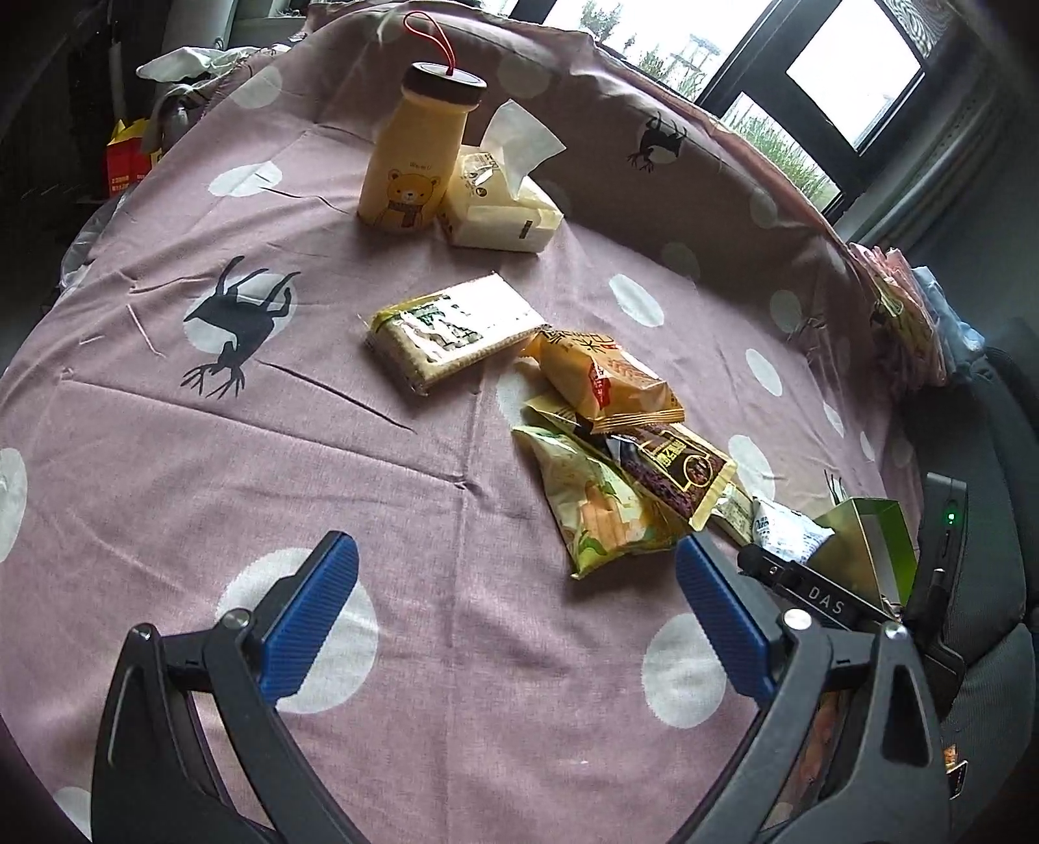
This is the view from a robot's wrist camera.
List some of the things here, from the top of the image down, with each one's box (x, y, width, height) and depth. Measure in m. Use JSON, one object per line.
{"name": "yellow bear bottle", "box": [358, 62, 128, 171], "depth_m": 0.235}
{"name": "small white packet", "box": [438, 100, 128, 153], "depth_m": 0.274}
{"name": "tissue pack", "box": [438, 146, 126, 107], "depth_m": 0.275}
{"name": "brown snack package", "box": [523, 329, 162, 105], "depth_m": 0.212}
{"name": "brown snack package", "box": [526, 393, 210, 137], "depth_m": 0.210}
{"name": "green snack bag", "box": [513, 426, 169, 153], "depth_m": 0.192}
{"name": "brown snack package", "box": [710, 483, 43, 64], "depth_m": 0.252}

